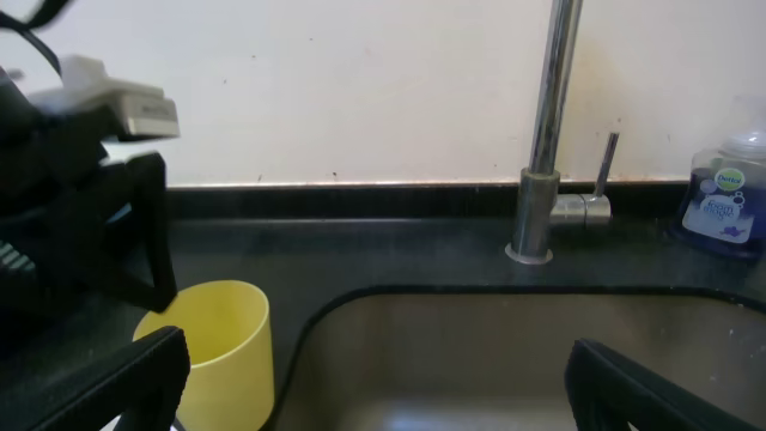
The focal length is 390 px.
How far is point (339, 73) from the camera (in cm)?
44.3
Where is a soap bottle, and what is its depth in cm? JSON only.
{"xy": [719, 223], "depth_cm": 40.4}
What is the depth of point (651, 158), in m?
0.472
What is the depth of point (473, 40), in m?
0.420
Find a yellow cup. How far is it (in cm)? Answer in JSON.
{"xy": [219, 309], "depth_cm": 26.5}
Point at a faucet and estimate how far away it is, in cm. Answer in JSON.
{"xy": [546, 208], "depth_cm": 38.4}
